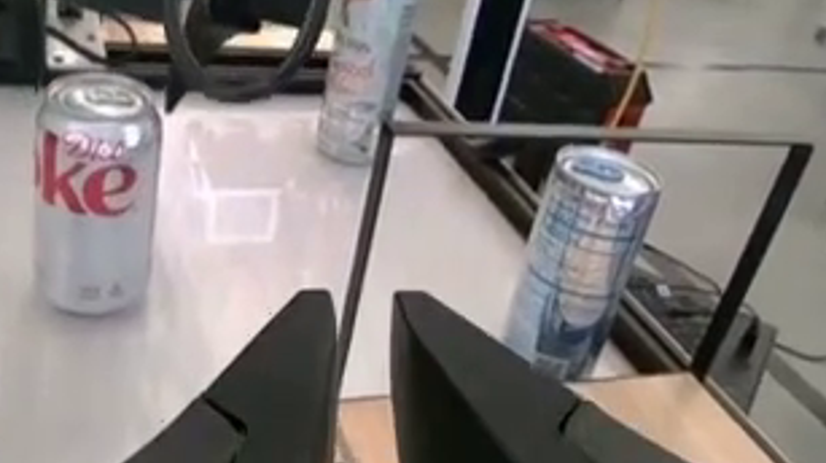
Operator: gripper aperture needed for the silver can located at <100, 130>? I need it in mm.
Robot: approx. 61 mm
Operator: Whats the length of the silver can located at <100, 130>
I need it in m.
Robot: approx. 0.136 m
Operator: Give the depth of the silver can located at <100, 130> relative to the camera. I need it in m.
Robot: approx. 0.429 m
